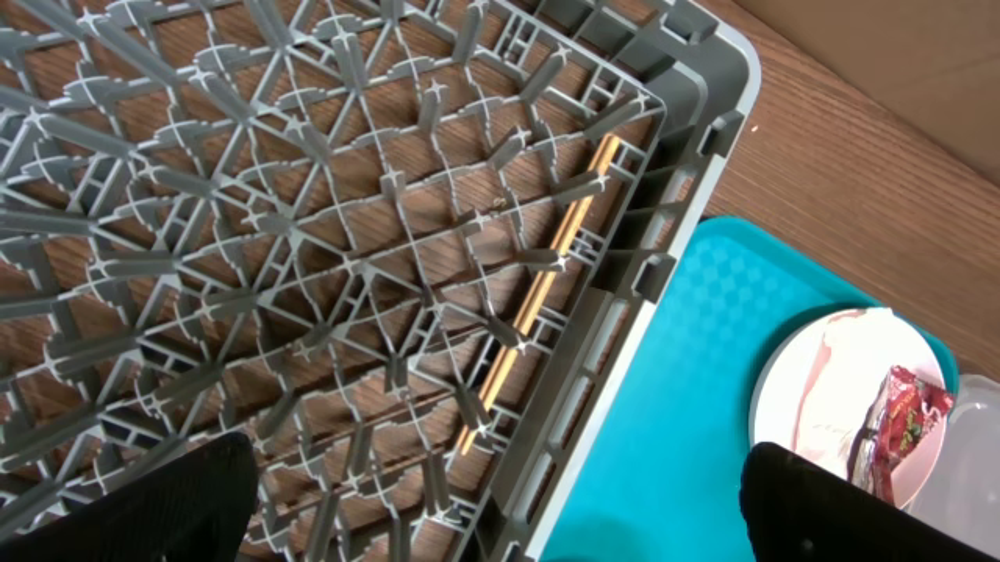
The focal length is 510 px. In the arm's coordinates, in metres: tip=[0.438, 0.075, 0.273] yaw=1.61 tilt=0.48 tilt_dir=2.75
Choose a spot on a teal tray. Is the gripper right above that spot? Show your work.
Teal tray: at (650, 509)
Going straight down, the gripper lands at: (417, 317)
Error right in the image ~ 0.188 m
Error up in the image ~ -0.159 m
Image right, in the arm's axes = (cos(yaw), sin(yaw)) = (cos(1.61), sin(1.61)) = (-0.039, 0.999)
Image up, in the arm's axes = (-sin(yaw), cos(yaw)) = (-0.999, -0.039)
Move = error right * image right + error up * image up = 0.188 * (-0.039, 0.999) + (-0.159) * (-0.999, -0.039) = (0.152, 0.194) m
Target = tip + move = (0.438, 0.075) + (0.152, 0.194) = (0.590, 0.269) m
Length of the move = sqrt(0.152**2 + 0.194**2) = 0.246 m
Lined up (within 0.02 m)? 0.246 >= 0.02, so no
